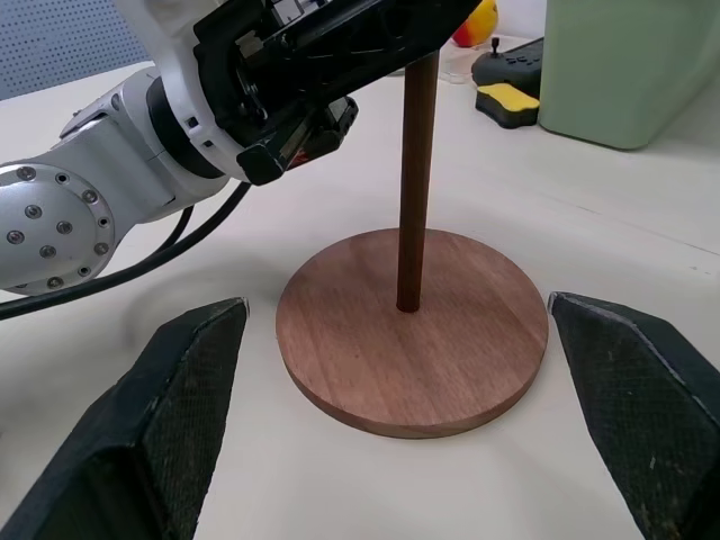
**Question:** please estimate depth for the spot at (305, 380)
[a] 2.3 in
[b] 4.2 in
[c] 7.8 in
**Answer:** c

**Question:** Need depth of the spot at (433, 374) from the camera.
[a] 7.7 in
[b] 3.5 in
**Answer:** a

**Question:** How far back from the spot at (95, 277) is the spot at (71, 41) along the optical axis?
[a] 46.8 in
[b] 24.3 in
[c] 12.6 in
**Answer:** b

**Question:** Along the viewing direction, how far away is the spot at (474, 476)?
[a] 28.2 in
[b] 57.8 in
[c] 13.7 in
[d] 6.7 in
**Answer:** d

